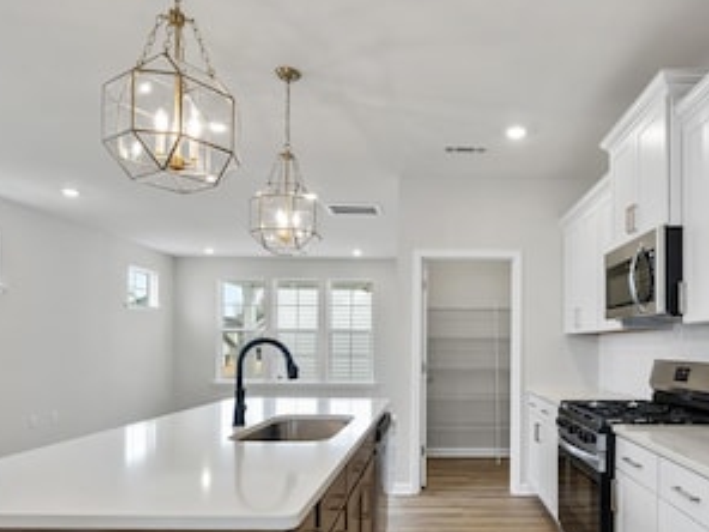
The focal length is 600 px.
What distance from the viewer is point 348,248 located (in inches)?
339

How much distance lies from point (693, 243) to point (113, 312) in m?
7.50

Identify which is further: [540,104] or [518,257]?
[518,257]

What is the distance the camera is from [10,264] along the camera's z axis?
6.57m

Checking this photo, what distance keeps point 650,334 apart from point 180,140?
2955 mm

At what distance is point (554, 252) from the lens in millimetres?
4925

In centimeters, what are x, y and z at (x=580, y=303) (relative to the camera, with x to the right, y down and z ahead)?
(171, 29, 427)

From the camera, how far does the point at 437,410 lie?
22.7 feet

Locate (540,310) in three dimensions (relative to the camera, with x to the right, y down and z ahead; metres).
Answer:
(1.59, 0.39, 4.87)

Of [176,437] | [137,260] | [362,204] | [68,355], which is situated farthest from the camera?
[137,260]

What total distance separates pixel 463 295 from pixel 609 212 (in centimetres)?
369

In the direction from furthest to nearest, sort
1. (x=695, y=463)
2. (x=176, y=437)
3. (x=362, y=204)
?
1. (x=362, y=204)
2. (x=176, y=437)
3. (x=695, y=463)

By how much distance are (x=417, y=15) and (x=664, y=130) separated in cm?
122

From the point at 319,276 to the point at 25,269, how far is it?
3977mm

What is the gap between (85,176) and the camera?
5.66m

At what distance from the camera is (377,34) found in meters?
2.92

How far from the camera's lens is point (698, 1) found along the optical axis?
246 centimetres

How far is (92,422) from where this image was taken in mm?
7735

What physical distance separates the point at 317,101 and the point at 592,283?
2.13 metres

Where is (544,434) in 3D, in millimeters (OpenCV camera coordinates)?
(1371, 1212, 3985)

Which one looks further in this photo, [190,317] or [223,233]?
[190,317]

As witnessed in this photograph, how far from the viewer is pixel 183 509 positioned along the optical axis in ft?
4.16

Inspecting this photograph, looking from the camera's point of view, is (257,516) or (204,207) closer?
(257,516)
